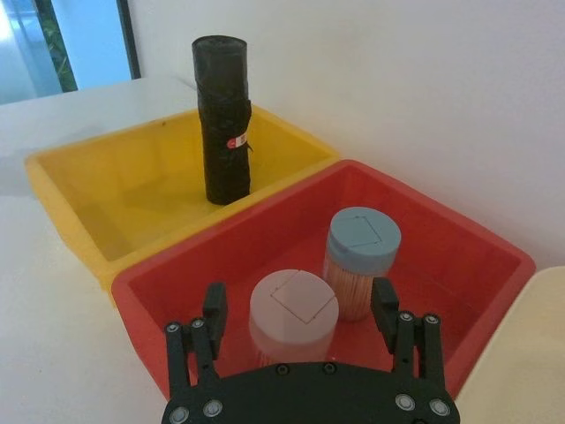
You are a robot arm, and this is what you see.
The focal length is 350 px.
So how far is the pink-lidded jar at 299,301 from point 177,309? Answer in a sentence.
It's about 11.2 centimeters.
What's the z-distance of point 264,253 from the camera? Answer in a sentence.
The camera is 30.7 centimeters from point 264,253.
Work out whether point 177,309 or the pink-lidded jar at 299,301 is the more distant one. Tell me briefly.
Looks like point 177,309.
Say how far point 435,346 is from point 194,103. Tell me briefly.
roughly 53.9 centimeters
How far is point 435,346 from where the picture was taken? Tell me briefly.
Around 13.3 centimeters.
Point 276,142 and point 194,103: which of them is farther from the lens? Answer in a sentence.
Point 194,103 is further.
